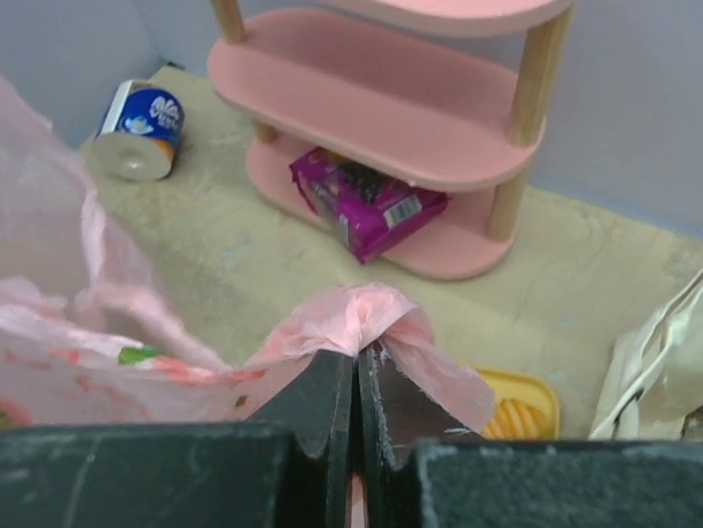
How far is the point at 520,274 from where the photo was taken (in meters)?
0.652

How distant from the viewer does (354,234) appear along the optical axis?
1.990ft

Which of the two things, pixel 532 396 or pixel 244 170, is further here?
pixel 244 170

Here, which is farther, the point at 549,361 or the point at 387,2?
the point at 549,361

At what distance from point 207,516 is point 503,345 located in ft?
1.998

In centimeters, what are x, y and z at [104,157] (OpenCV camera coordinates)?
(-34.9, -15.1, 75.4)

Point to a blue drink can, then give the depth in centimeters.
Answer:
(142, 130), 72.1 centimeters

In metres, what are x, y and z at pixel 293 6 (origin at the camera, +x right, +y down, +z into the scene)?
(-0.077, -0.341, 0.703)

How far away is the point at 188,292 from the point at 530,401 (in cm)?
43.5

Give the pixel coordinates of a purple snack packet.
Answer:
(364, 200)

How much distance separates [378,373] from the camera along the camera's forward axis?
10.2 centimetres

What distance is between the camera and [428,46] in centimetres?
59.6

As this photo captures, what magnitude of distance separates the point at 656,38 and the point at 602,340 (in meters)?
0.320

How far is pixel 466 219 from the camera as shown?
2.192ft

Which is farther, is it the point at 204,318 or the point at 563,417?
the point at 204,318

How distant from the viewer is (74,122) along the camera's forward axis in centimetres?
87.0

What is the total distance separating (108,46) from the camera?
2.861 feet

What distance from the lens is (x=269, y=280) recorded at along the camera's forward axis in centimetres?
68.3

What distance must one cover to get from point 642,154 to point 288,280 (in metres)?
0.455
